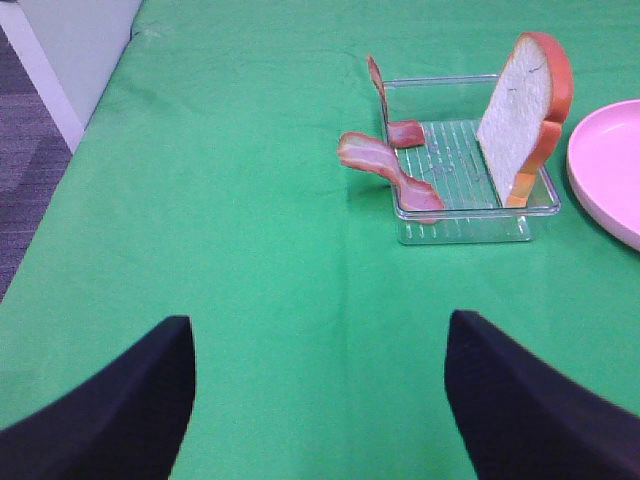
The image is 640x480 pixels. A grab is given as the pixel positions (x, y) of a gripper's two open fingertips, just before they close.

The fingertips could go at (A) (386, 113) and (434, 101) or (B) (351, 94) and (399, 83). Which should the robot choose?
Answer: B

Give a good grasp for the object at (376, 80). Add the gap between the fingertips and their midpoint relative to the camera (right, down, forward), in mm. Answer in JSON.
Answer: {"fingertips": [[360, 75], [399, 125]], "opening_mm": 88, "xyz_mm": [60, -117, 483]}

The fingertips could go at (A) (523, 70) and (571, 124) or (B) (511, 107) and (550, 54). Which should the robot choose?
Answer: B

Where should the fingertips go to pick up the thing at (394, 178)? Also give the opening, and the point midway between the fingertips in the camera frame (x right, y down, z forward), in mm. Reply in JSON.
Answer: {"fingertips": [[472, 221], [489, 246]], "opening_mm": 29, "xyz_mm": [139, 13, 422]}

